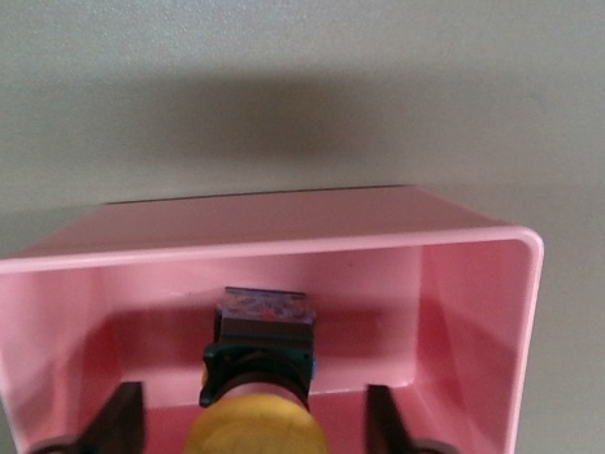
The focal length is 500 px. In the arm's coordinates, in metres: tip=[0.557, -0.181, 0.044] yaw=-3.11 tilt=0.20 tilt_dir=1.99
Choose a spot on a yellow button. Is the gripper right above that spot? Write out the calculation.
Yellow button: at (255, 449)
Where the gripper would land: (258, 406)
Offset right in the image ≈ -0.002 m
Offset up in the image ≈ 0.012 m (measured parallel to the ground, though from here the point appears below the landing spot)
Image right, in the arm's axes = (cos(yaw), sin(yaw)) = (cos(-3.11), sin(-3.11)) = (-1.000, -0.032)
Image up, in the arm's axes = (-sin(yaw), cos(yaw)) = (0.032, -1.000)
Move = offset right × image right + offset up × image up = -0.002 × (-1.000, -0.032) + 0.012 × (0.032, -1.000) = (0.002, -0.012) m
Goal = tip + move = (0.557, -0.181) + (0.002, -0.012) = (0.559, -0.193) m
Length of the move = √(0.002² + (-0.012)²) = 0.012 m
Lined up (within 0.02 m)? 0.012 < 0.02, so yes
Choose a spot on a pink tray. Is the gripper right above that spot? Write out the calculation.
Pink tray: at (419, 286)
Where the gripper would land: (258, 406)
Offset right in the image ≈ 0.069 m
Offset up in the image ≈ 0.019 m
Image right, in the arm's axes = (cos(yaw), sin(yaw)) = (cos(-3.11), sin(-3.11)) = (-1.000, -0.032)
Image up, in the arm's axes = (-sin(yaw), cos(yaw)) = (0.032, -1.000)
Move = offset right × image right + offset up × image up = 0.069 × (-1.000, -0.032) + 0.019 × (0.032, -1.000) = (-0.068, -0.021) m
Goal = tip + move = (0.557, -0.181) + (-0.068, -0.021) = (0.489, -0.202) m
Length of the move = √((-0.068)² + (-0.021)²) = 0.071 m
Lined up (within 0.02 m)? 0.071 ≥ 0.02, so no
